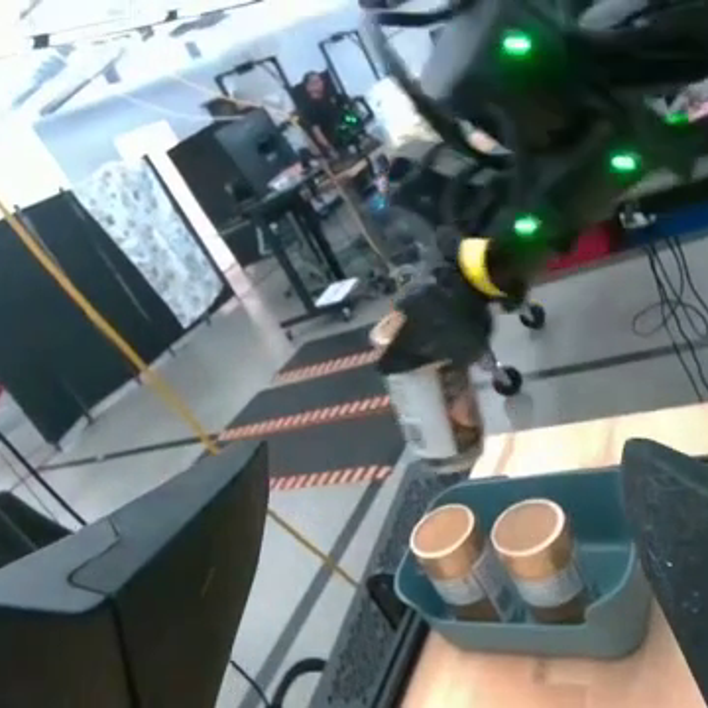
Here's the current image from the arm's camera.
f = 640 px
[INFO] gripper approach distance the tan can seen at (531, 533): 313mm
[INFO] the tan can seen at (531, 533) horizontal offset from tool tip: right by 93mm
[INFO] wrist-cam vertical offset from the gripper axis to the tan can seen at (531, 533): down by 233mm
